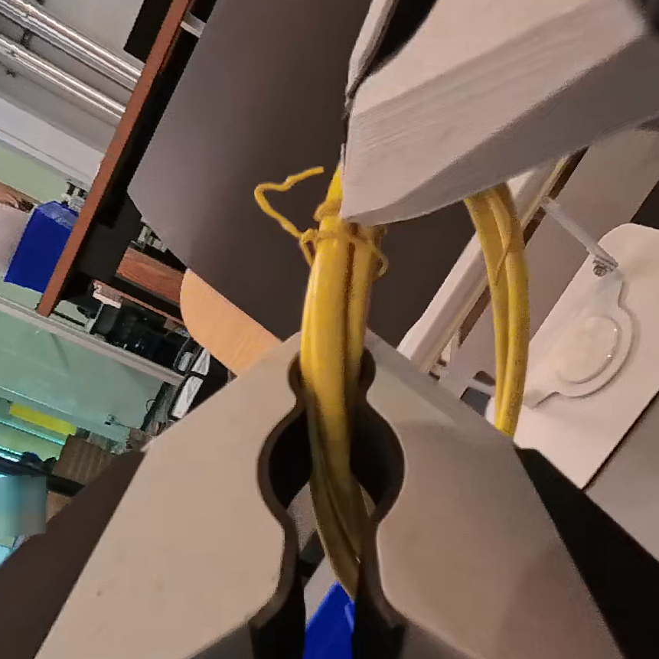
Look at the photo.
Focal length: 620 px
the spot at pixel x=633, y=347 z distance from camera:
0.491 m
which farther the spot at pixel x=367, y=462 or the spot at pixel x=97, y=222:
the spot at pixel x=97, y=222
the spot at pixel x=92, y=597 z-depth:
0.069 m
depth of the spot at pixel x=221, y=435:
0.096 m
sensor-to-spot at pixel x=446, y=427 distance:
0.099 m
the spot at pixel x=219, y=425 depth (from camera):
0.099 m
